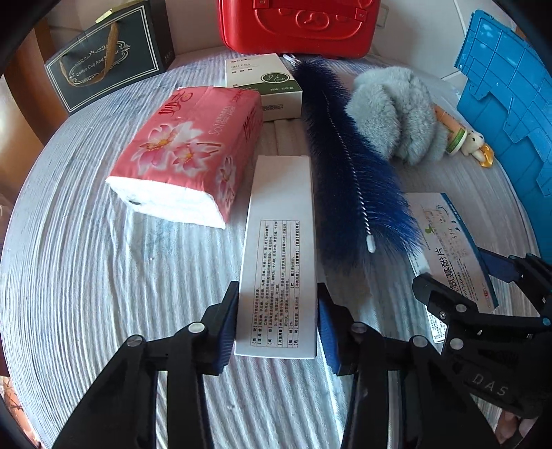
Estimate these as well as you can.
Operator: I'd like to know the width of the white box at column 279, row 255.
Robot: 39 mm
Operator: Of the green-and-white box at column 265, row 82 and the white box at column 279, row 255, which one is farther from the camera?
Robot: the green-and-white box
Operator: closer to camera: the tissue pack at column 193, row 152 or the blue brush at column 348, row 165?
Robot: the tissue pack
